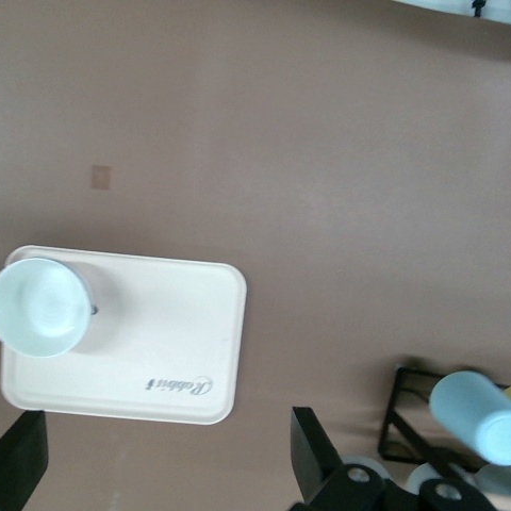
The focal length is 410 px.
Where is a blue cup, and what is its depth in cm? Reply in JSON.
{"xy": [481, 417], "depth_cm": 40.5}
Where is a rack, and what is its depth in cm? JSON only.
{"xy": [401, 419], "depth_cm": 52.5}
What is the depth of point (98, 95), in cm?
50.3
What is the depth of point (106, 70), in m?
0.499
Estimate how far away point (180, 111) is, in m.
0.506
